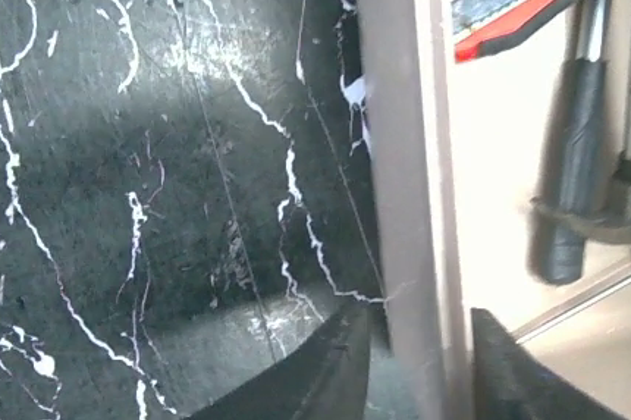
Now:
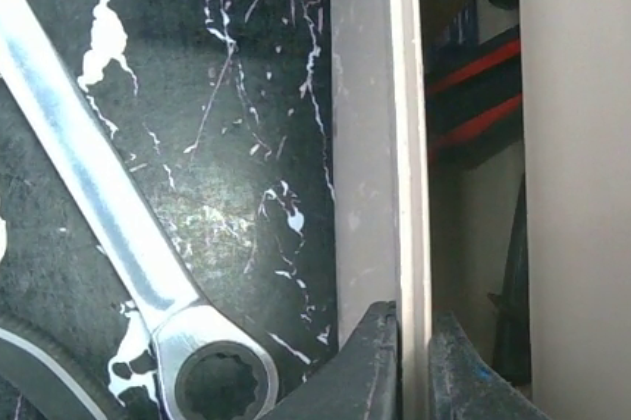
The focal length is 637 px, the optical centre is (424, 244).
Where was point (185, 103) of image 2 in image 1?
out of view
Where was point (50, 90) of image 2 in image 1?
out of view
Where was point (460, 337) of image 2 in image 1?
on the gripper
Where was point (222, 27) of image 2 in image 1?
out of view
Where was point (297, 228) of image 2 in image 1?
[47, 372]
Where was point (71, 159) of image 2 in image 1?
out of view
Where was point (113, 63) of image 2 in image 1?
out of view
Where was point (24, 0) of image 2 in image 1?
out of view
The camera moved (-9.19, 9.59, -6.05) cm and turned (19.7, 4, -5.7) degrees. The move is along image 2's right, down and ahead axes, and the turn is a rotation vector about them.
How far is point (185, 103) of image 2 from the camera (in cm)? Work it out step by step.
Match in image 1: out of view, so can't triangulate
Estimated depth ≈ 21.4 cm
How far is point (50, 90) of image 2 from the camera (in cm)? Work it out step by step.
Match in image 1: out of view, so can't triangulate
Estimated depth ≈ 19.5 cm
